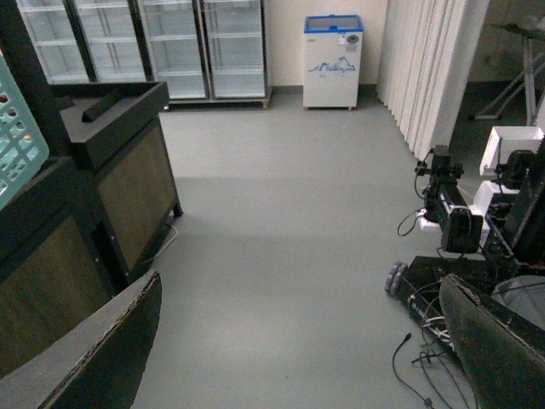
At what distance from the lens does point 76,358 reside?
0.215ft

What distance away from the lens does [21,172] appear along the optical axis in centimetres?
52.4

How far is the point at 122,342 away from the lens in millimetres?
77

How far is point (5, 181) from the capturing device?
1.587 ft

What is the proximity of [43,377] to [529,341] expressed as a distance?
0.10 metres

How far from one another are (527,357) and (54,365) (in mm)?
95

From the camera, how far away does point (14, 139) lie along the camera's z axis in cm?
46.6

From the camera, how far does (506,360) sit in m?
0.08

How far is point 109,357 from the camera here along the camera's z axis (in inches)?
2.88

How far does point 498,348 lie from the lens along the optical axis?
7.7 centimetres

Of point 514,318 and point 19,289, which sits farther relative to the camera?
point 19,289

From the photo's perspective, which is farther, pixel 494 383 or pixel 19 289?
pixel 19 289

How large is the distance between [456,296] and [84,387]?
0.09 meters

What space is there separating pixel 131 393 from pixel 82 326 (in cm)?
2.3

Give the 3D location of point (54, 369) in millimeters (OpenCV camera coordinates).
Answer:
(-41, 30, 63)

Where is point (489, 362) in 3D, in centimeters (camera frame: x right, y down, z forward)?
(5.2, 3.7, 8.1)
